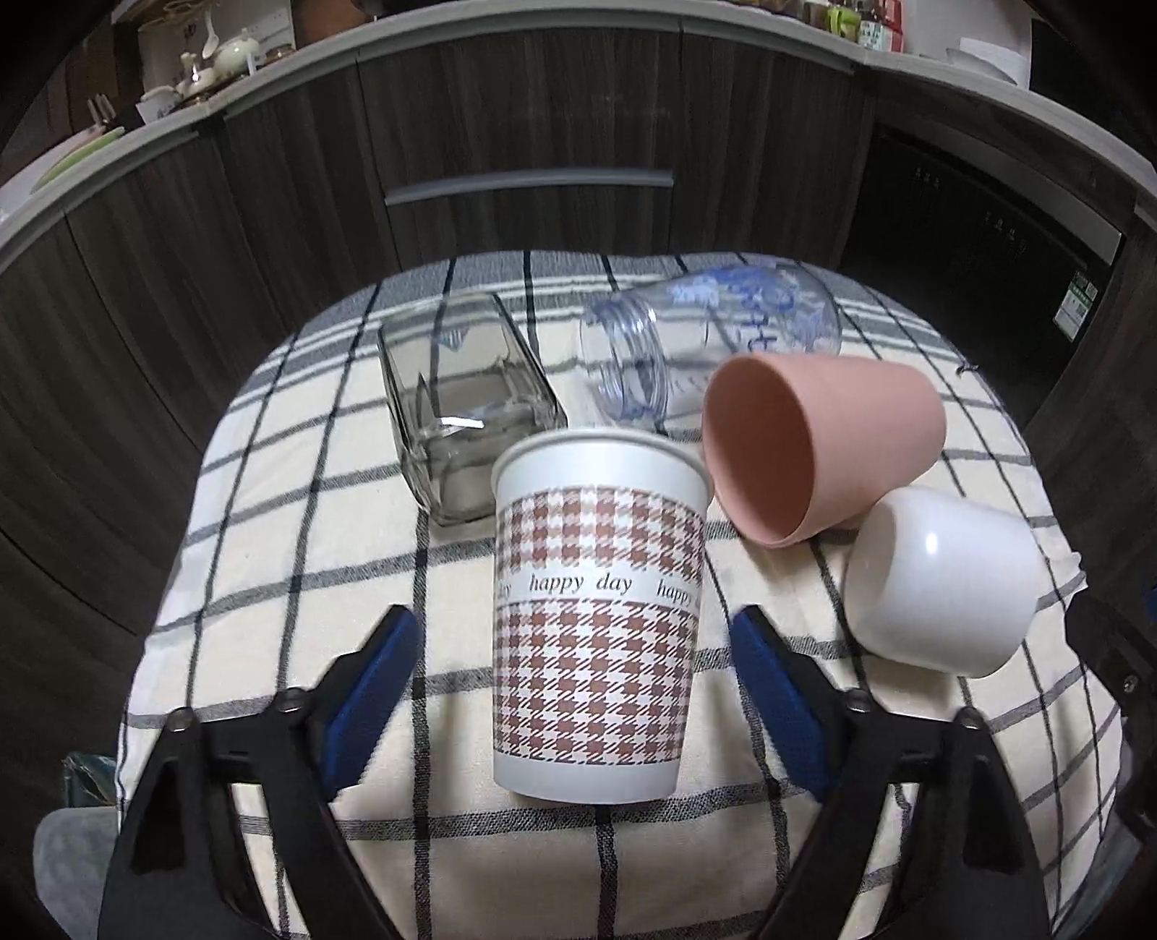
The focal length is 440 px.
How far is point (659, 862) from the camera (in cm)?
10.3
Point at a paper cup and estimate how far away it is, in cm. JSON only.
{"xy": [597, 615], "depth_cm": 9.9}
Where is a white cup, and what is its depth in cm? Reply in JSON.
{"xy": [941, 579], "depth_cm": 10.1}
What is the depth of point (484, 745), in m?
0.130
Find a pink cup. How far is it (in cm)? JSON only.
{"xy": [818, 442], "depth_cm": 12.2}
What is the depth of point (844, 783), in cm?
4.9
